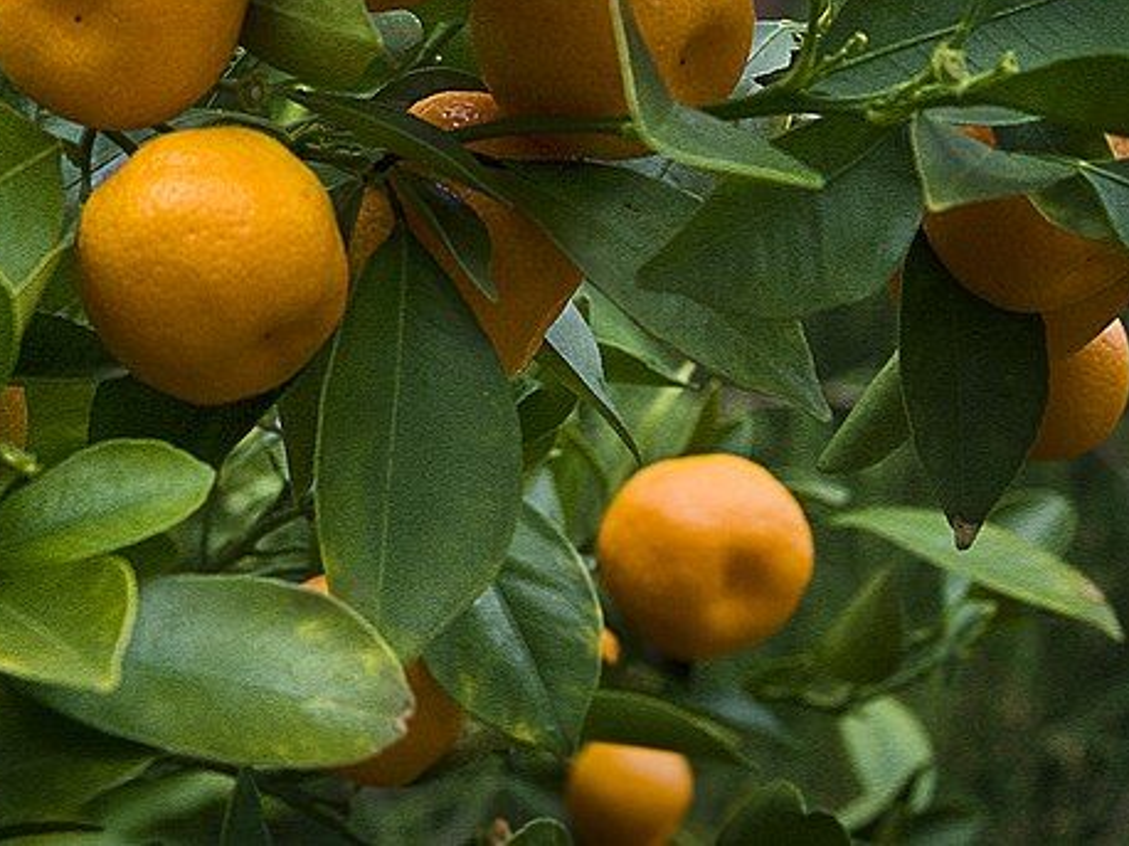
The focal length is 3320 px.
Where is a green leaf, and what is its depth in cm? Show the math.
Location: (400, 452)
Endpoints: (405, 230), (415, 649)
Span in the image = sqrt((415 - 405)**2 + (649 - 230)**2) = 419 px
Actual span ~ 7.4 cm
Distance from the camera = focal length * actual span / span in the image = 3320 * 7.4 / 419 = 58.6 cm
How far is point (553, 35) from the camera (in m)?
0.575
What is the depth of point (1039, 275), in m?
0.608
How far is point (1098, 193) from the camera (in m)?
0.577
